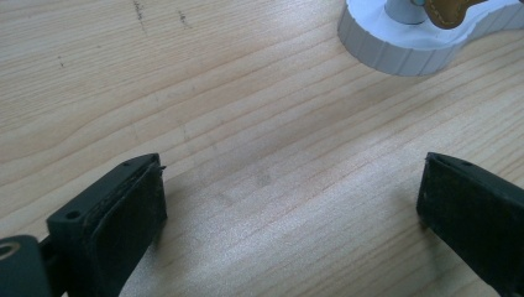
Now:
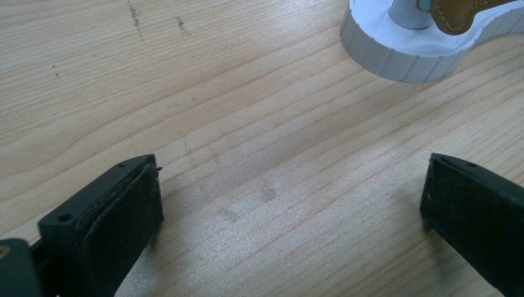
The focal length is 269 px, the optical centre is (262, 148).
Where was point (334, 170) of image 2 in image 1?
[328, 158]
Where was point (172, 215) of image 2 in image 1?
[170, 199]
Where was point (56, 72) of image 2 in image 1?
[61, 62]
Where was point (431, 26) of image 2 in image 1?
[426, 21]
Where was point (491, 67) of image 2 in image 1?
[484, 62]
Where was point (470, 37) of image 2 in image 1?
[463, 32]
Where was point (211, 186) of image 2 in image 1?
[209, 171]
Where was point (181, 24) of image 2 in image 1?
[182, 18]
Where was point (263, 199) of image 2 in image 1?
[259, 185]
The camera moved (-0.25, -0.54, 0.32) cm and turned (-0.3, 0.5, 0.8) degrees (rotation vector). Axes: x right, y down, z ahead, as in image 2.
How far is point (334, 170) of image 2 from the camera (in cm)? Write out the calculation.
Match in image 1: (328, 158)
Lens distortion: small
Corrected for the turn = (328, 158) rotated by (0.3, -0.5, -0.8) degrees = (326, 156)
Disparity in y = 156 - 170 = -14 px
Pixels from centre = 156 - 148 = 8 px
Depth = (focal length * move down - pixels from centre * move ahead) / disparity = (269 * (-0.54) - 8 * 0.32) / (-14) = (-145.26 - 2.56) / (-14) = -147.82 / (-14) = 10.6 cm
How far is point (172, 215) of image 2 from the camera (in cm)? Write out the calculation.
Match in image 1: (170, 199)
Lens distortion: small
Corrected for the turn = (170, 199) rotated by (0.3, -0.5, -0.8) degrees = (168, 199)
Disparity in y = 199 - 215 = -16 px
Pixels from centre = 199 - 148 = 51 px
Depth = (focal length * move down - pixels from centre * move ahead) / disparity = (269 * (-0.54) - 51 * 0.32) / (-16) = (-145.26 - 16.32) / (-16) = -161.58 / (-16) = 10.1 cm
